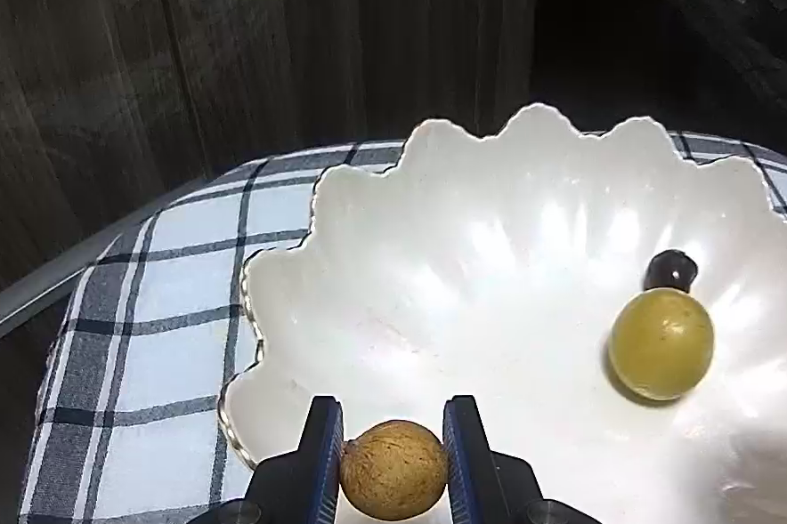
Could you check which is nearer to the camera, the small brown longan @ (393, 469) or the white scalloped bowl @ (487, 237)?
The small brown longan, it seems.
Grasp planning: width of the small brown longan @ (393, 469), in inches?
Around 0.9 inches, I'd say.
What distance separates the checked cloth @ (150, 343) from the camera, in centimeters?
Looks like 26.1 centimeters.
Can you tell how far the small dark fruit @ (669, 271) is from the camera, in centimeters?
The depth is 25.1 centimeters.
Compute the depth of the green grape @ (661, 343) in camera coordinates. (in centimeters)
The depth is 20.2 centimeters.
